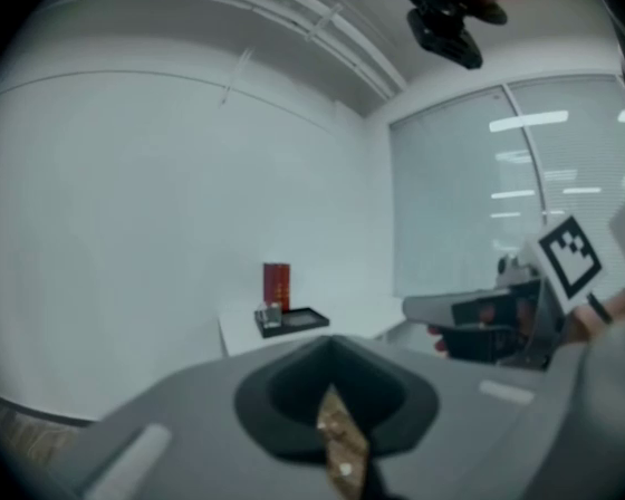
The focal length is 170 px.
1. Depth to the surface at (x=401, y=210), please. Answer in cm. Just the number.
125.1
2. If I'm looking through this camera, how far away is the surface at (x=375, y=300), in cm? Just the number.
114.8
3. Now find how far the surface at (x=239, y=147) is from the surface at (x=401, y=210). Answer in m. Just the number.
1.253
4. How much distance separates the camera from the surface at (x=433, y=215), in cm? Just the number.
103.8
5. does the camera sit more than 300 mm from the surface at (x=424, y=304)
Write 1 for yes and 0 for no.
0
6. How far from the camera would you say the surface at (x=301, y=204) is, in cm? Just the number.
112.2
